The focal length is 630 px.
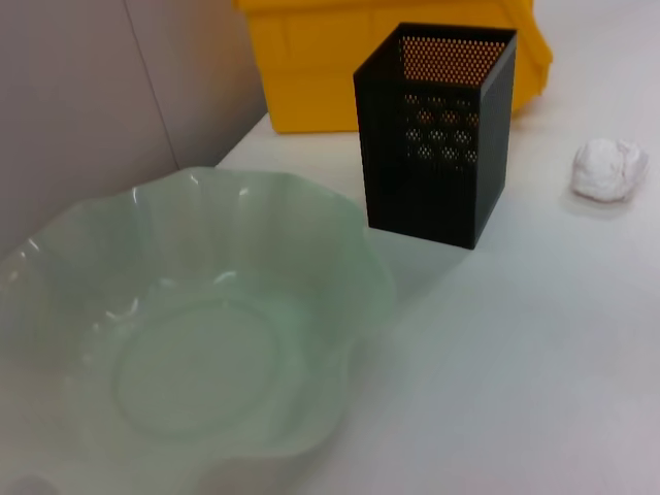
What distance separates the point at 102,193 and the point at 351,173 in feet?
0.575

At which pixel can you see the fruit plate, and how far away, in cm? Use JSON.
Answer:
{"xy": [195, 361], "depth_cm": 34.2}

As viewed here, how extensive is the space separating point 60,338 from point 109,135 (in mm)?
160

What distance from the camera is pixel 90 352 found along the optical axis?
34.2 centimetres

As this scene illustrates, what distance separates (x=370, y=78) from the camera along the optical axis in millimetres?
340

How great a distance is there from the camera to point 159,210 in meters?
0.375

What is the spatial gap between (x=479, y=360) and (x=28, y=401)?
219mm

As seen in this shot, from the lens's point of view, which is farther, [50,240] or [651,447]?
[50,240]

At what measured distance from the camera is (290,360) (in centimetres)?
33.6

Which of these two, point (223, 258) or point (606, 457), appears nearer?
point (606, 457)

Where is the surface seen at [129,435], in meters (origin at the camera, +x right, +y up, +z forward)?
(-0.095, -0.092, 0.312)

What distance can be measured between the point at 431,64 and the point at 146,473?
11.17 inches

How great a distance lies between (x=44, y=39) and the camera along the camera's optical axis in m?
0.372

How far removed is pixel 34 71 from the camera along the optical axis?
369mm

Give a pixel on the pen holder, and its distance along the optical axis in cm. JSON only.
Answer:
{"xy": [437, 156], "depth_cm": 35.2}

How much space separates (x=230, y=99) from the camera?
55.5cm

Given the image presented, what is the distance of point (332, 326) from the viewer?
0.341 meters

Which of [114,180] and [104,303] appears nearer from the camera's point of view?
[104,303]

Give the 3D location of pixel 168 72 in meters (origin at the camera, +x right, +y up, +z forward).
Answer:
(-0.116, 0.133, 0.475)
